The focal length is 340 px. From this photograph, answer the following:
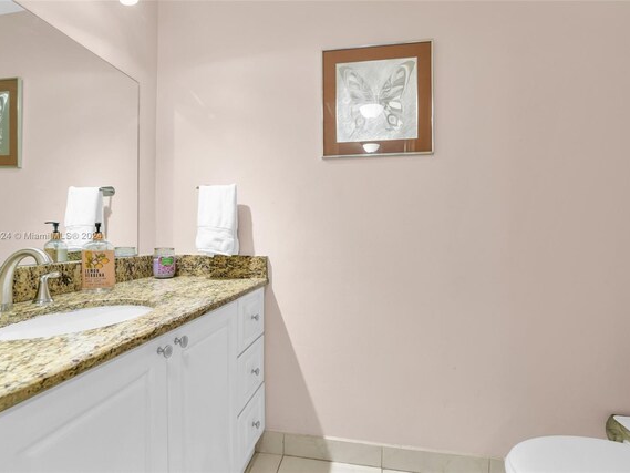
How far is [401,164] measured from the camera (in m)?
1.56

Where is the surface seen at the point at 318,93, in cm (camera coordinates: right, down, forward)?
(2, -69, 163)

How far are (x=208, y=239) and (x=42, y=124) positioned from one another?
0.74m

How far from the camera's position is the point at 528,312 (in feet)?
4.85

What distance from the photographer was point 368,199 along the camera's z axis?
159 cm

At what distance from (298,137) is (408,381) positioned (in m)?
1.26

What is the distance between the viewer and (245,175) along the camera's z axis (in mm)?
1700

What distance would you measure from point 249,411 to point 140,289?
70 centimetres

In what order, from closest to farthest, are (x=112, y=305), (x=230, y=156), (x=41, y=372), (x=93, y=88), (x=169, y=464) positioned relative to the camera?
(x=41, y=372) → (x=169, y=464) → (x=112, y=305) → (x=93, y=88) → (x=230, y=156)

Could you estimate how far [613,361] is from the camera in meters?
1.42

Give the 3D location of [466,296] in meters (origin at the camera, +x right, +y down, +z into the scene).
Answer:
(0.68, 0.27, 1.52)

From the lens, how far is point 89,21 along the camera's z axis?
4.59 feet

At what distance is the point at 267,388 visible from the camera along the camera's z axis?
66.8 inches

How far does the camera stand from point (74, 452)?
2.03 feet

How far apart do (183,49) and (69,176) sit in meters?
0.92

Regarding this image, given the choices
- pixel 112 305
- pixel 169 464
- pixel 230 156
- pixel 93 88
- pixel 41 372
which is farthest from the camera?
pixel 230 156

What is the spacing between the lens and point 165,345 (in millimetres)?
882

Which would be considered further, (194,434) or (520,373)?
(520,373)

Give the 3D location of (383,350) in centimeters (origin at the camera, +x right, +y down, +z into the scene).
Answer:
(32, 54, 159)

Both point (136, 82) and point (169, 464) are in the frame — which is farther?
point (136, 82)

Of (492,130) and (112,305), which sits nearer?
(112,305)

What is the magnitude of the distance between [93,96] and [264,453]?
1813mm

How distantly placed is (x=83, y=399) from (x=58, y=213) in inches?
34.3
